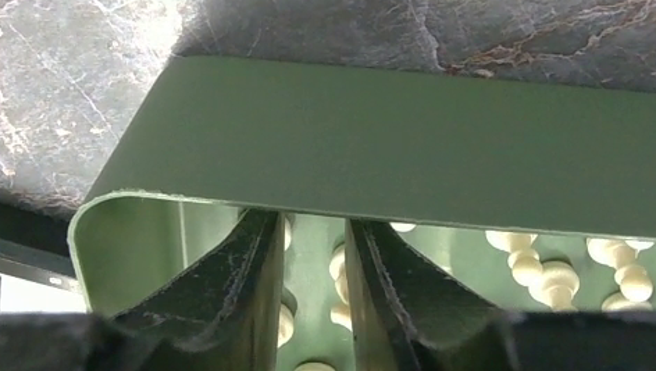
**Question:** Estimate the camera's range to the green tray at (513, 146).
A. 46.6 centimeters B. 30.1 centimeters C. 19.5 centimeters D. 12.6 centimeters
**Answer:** D.

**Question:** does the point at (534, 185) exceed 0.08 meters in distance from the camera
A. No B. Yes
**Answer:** B.

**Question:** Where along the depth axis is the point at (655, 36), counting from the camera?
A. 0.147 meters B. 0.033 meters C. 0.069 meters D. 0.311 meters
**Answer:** A.

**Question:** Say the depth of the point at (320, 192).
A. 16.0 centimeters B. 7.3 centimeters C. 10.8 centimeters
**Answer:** C.

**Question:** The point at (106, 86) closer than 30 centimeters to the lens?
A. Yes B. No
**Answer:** A.

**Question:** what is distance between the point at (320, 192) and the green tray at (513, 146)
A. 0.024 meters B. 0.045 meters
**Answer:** B.

